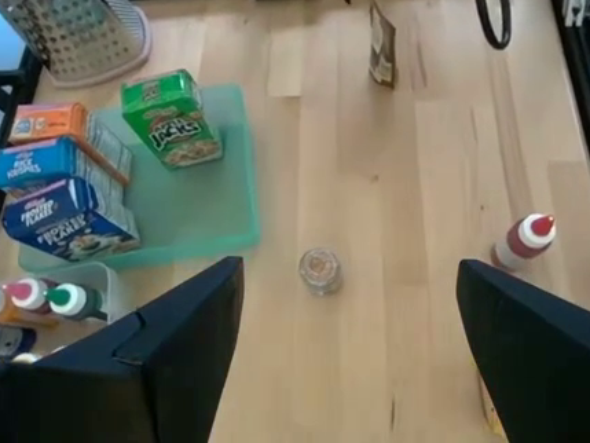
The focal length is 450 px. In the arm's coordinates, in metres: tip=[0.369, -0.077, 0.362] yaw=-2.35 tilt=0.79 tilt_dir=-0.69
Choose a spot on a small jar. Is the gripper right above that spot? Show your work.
Small jar: at (321, 264)
Spot straight below the gripper: (355, 376)
Gap right in the picture: about -0.028 m
Gap up in the picture: about 0.098 m
Picture right, in the arm's axes = (cos(yaw), sin(yaw)) = (cos(-2.35), sin(-2.35)) = (-0.703, -0.711)
Picture up, in the arm's axes = (-sin(yaw), cos(yaw)) = (0.711, -0.703)
Move = gap right * picture right + gap up * picture up = -0.028 * (-0.703, -0.711) + 0.098 * (0.711, -0.703) = (0.089, -0.049) m
Target = tip + move = (0.369, -0.077) + (0.089, -0.049) = (0.458, -0.126) m
Distance to move = sqrt(0.089^2 + (-0.049)^2) = 0.102 m
Lined up (within 0.02 m)? 0.102 >= 0.02, so no
